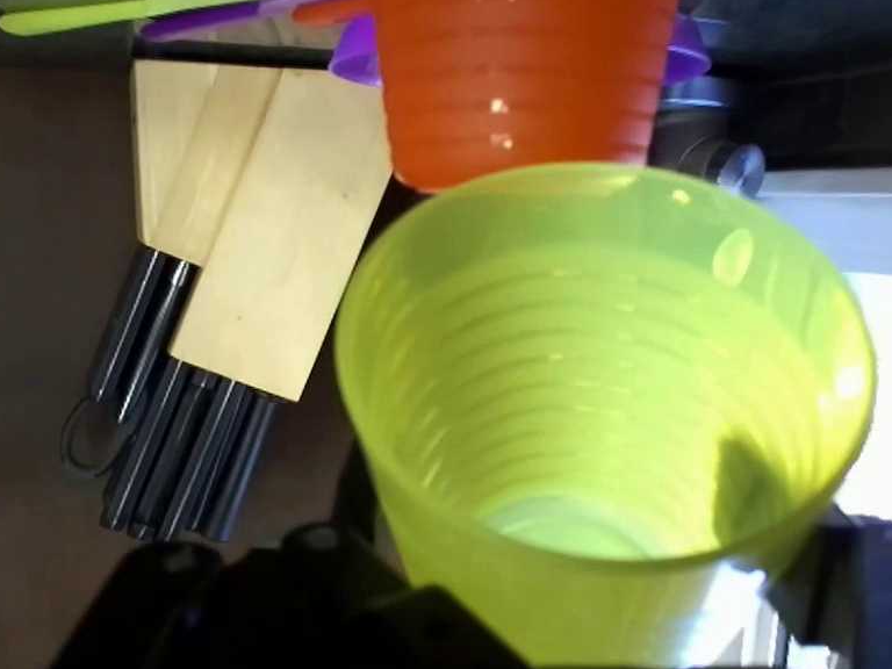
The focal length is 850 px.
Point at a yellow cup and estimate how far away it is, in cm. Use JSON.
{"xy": [605, 357], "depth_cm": 17.6}
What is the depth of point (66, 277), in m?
0.635
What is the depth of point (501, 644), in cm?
9.1
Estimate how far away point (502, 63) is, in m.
0.170
